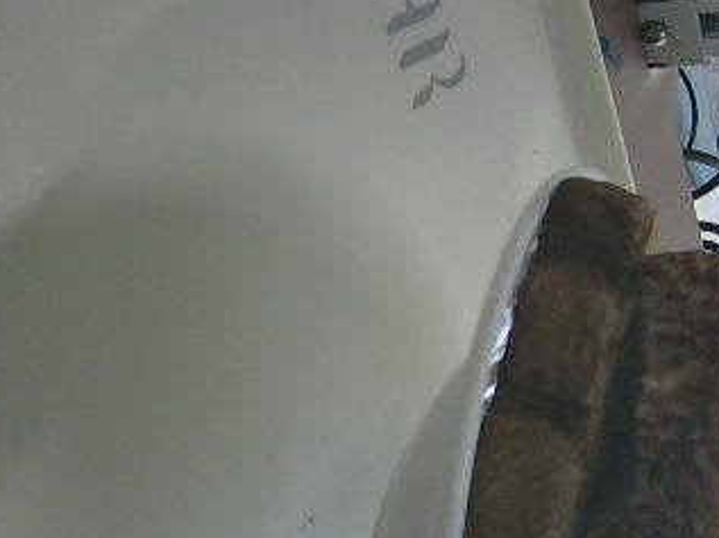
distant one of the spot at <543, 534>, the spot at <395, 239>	The spot at <395, 239>
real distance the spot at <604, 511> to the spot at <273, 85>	11.6cm
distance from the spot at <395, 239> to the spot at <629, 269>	10.2cm
